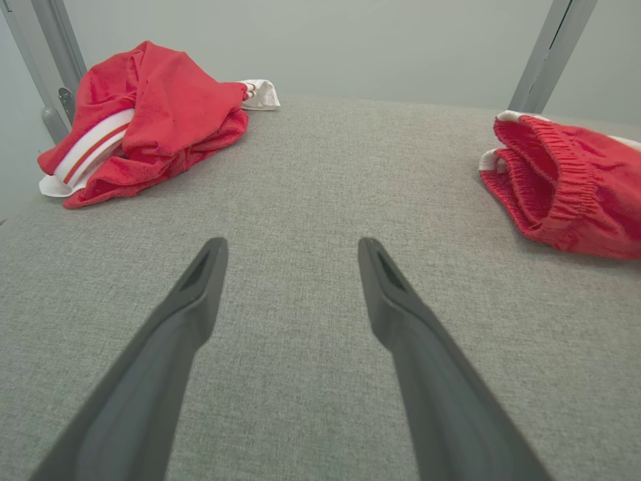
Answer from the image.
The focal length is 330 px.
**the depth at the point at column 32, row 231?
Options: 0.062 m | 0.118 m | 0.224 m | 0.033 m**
0.224 m

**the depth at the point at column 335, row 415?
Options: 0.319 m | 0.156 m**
0.156 m

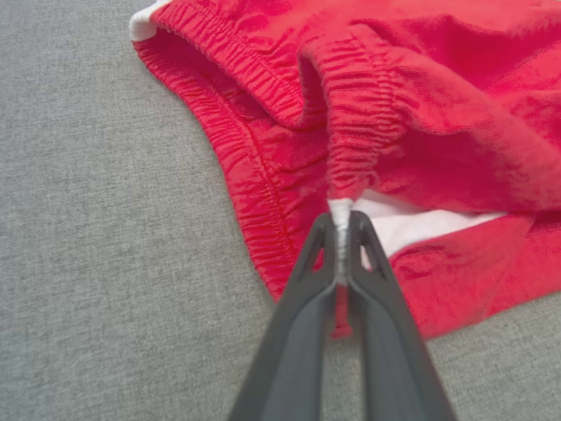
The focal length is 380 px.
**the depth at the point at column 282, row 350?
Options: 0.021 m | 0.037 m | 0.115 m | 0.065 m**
0.065 m

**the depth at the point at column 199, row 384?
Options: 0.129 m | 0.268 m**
0.129 m

